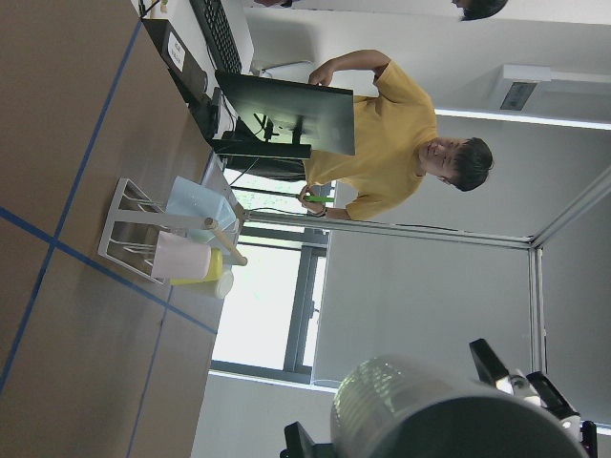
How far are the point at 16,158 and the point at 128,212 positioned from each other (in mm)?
207

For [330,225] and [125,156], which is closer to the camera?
[125,156]

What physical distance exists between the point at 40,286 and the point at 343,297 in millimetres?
2101

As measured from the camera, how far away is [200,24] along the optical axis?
3.963 feet

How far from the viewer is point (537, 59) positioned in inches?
90.66

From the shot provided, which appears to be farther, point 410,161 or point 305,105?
point 410,161

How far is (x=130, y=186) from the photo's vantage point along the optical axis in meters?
0.751

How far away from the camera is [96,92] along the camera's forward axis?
64.4cm

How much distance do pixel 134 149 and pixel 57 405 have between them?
1.364 ft

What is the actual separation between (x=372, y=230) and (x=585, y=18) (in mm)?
1631

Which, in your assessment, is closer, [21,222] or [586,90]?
[21,222]

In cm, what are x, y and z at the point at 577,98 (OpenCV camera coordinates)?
(152.6, -74.9, 248.9)

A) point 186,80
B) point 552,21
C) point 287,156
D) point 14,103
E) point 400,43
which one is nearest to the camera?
point 14,103

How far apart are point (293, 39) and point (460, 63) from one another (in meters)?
0.917

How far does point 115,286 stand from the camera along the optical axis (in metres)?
0.753

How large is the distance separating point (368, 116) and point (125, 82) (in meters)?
1.078

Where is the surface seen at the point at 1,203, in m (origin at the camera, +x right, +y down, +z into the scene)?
(-0.343, -0.031, 0.498)

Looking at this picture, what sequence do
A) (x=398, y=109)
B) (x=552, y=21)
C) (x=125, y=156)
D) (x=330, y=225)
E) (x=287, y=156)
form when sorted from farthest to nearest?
(x=552, y=21) → (x=398, y=109) → (x=330, y=225) → (x=287, y=156) → (x=125, y=156)

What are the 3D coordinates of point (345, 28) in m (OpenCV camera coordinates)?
(0.203, -1.053, 2.294)

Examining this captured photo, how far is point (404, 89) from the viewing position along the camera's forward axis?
1.586 m

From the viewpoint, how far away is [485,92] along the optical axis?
2585 millimetres

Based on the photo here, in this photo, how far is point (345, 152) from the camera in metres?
1.395

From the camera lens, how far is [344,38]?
2364 mm
